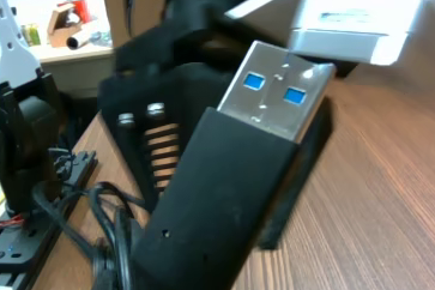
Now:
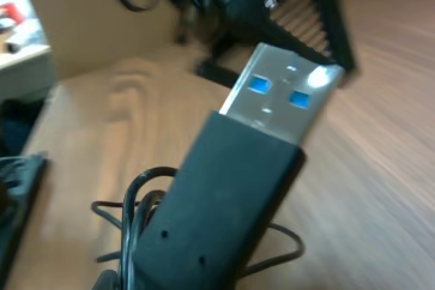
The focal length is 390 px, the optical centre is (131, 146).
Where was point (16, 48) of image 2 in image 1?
[76, 44]
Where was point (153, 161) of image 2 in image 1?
hidden
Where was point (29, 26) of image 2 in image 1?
[93, 26]
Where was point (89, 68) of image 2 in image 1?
hidden
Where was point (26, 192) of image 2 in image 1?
[74, 187]
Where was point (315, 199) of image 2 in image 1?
[370, 265]
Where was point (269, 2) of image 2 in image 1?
moved
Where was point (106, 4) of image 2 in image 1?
hidden
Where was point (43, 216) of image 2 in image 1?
[84, 214]
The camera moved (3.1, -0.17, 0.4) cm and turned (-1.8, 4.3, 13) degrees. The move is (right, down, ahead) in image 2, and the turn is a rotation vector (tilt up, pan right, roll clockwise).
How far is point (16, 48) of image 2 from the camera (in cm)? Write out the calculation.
Same point in image 1: (76, 44)
Lens distortion: small
With the camera's turn undone = (76, 44) rotated by (1.8, -4.3, -13) degrees = (22, 48)
Disparity in x = 22 - 16 = 6 px, too small to triangulate
Estimated depth ~ 190.9 cm
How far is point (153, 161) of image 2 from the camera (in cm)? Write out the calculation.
Same point in image 1: hidden, so can't triangulate
Estimated depth ~ 47.1 cm
